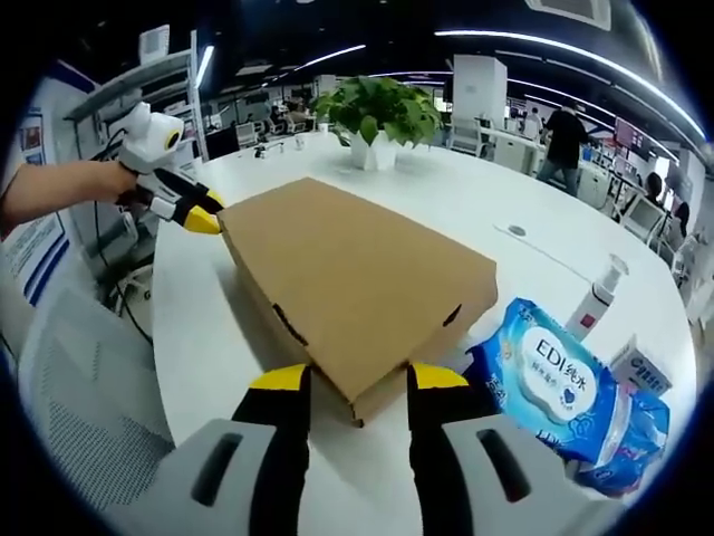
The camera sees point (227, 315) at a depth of 0.25 m.
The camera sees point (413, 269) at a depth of 0.16 m.
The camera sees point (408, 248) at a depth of 0.18 m.
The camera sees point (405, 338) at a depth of 0.12 m.
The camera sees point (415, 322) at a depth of 0.13 m.
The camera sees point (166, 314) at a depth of 0.24 m.
